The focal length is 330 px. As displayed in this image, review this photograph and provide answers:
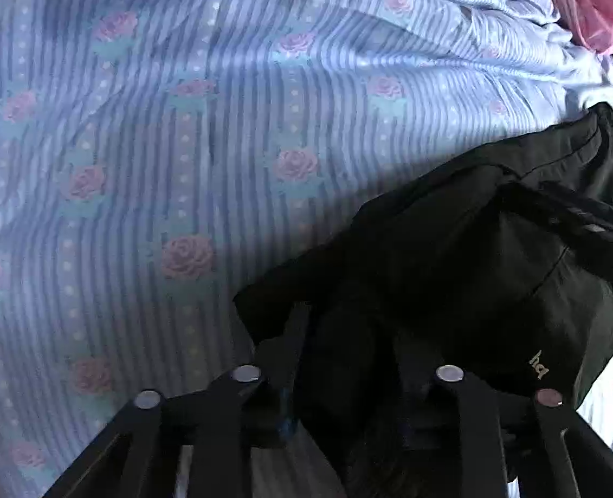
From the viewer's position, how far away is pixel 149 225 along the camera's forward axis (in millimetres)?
131

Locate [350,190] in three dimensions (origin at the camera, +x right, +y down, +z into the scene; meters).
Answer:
(0.021, -0.029, 0.161)

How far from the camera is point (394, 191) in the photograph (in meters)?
0.157

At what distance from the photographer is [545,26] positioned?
30.8cm

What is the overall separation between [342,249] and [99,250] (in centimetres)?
10.5

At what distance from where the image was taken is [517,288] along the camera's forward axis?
0.151 meters

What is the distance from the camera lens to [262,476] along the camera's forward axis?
0.131m

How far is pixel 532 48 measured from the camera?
21.9 cm

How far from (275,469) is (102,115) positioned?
18.4 centimetres

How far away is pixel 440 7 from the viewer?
0.557 feet

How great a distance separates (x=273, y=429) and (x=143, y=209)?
4.09 inches

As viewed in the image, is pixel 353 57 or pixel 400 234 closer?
pixel 400 234

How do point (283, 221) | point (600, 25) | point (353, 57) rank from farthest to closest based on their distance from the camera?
1. point (600, 25)
2. point (353, 57)
3. point (283, 221)

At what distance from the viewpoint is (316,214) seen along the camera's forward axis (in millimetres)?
154

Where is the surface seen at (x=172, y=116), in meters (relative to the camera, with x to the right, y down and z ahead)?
(-0.065, -0.060, 0.140)

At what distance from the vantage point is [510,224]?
6.21 inches

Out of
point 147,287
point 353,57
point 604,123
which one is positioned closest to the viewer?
point 147,287

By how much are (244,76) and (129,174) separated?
7.5 cm

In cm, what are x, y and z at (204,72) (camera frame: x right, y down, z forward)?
(-5.4, -8.7, 14.7)

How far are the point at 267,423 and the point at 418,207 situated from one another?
0.111 metres

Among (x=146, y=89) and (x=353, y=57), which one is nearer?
(x=146, y=89)

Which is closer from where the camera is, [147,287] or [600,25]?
[147,287]

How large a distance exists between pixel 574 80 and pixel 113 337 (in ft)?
1.728
